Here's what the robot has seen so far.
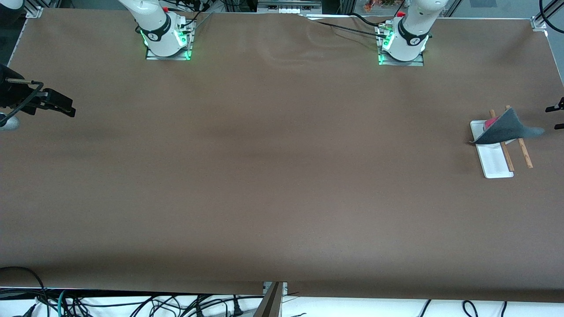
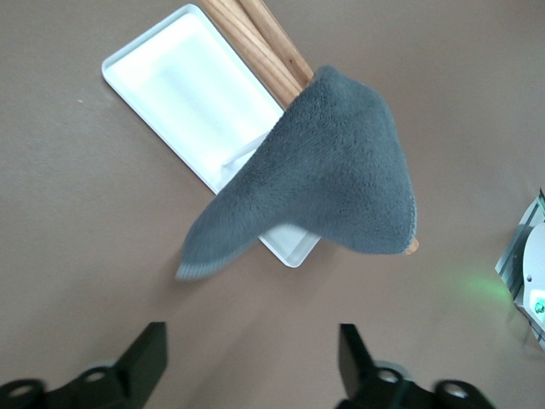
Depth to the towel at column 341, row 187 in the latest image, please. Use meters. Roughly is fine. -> Approx. 0.20 m
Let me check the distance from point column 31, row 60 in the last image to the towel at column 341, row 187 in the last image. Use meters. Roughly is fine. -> Approx. 0.24 m
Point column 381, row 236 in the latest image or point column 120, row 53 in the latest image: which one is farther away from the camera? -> Point column 120, row 53 in the latest image
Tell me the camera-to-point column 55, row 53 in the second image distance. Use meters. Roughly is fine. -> Approx. 0.24 m
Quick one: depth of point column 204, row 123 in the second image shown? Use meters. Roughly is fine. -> Approx. 0.29 m
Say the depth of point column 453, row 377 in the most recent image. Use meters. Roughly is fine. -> Approx. 0.43 m
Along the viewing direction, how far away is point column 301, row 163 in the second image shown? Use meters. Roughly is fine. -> Approx. 0.19 m
